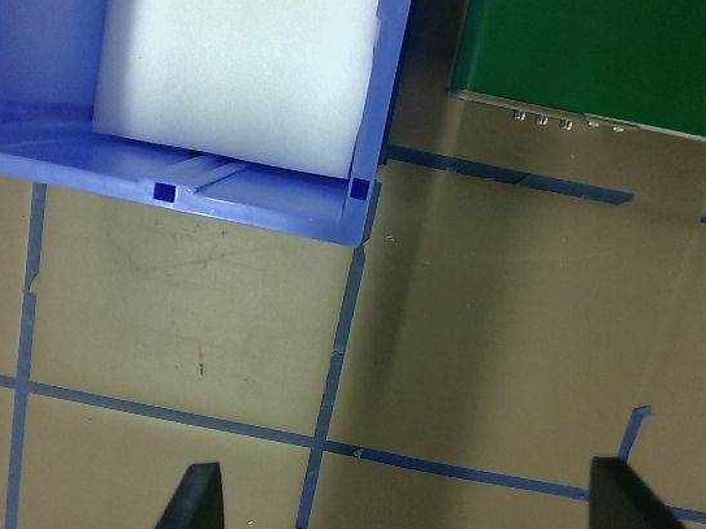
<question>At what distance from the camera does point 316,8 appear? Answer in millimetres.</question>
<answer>377mm</answer>
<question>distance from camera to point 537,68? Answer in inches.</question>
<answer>13.5in</answer>
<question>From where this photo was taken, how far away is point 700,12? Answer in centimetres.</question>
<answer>33.3cm</answer>
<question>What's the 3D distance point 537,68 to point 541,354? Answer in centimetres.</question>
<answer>22.0cm</answer>
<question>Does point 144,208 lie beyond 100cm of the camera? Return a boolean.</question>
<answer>false</answer>
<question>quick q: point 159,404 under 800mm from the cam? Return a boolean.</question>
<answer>true</answer>
